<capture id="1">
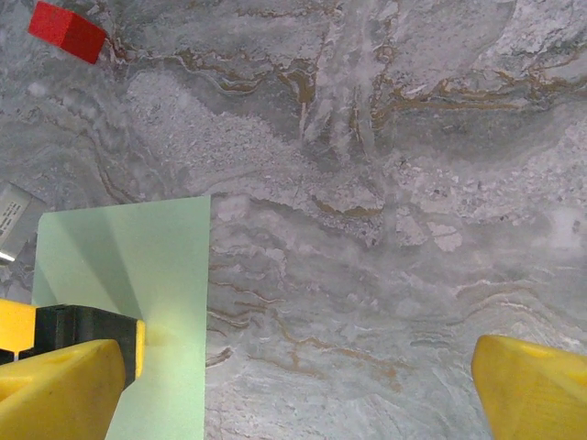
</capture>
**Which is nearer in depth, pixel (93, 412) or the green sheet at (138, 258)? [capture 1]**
pixel (93, 412)

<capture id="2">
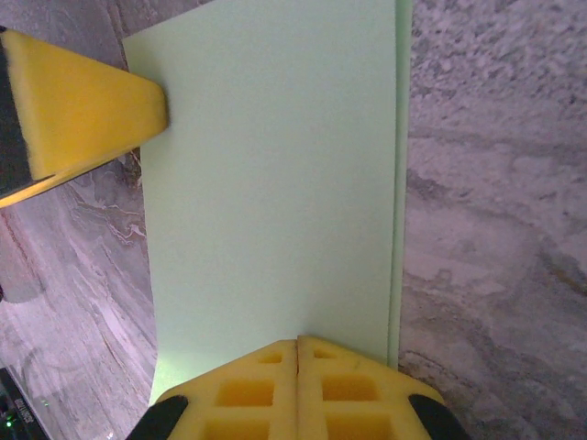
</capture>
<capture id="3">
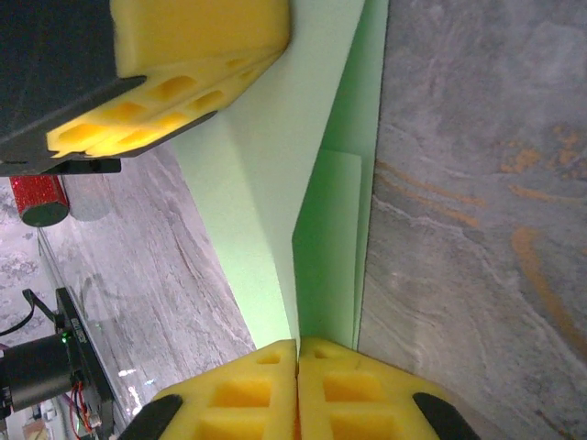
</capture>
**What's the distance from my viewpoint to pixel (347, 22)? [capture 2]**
7.0 centimeters

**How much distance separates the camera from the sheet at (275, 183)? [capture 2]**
9.0 centimeters

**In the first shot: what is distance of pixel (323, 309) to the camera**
19.1 centimeters

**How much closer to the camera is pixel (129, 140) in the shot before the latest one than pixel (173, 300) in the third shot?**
6.7 centimeters

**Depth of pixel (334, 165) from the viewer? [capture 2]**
7.8 centimeters

